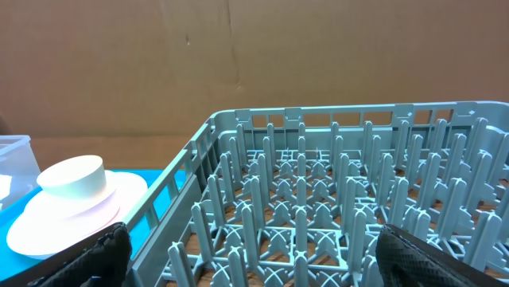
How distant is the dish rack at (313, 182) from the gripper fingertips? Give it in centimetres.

About 33.6 centimetres.

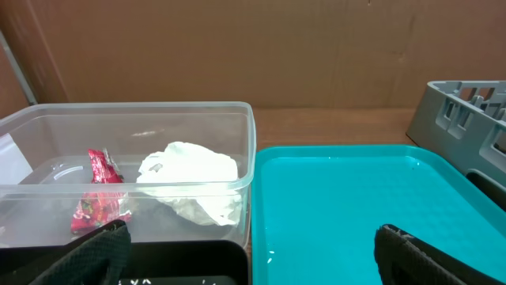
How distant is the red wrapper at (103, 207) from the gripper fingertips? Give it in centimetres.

About 26.6 centimetres.

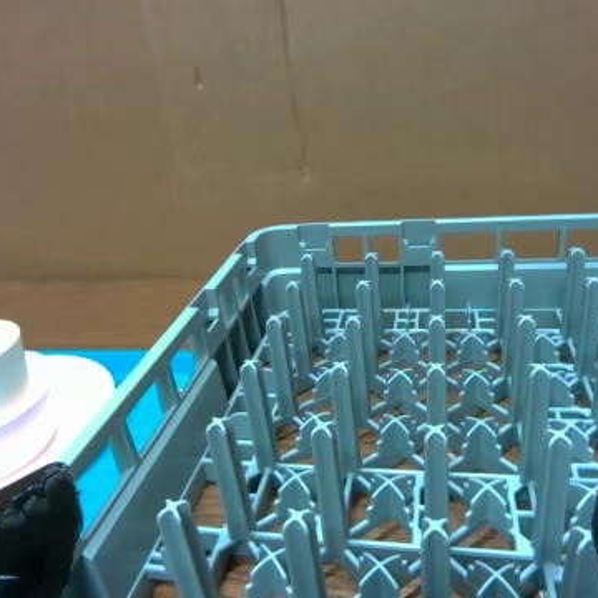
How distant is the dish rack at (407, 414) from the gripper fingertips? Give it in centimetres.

About 30.2 centimetres.

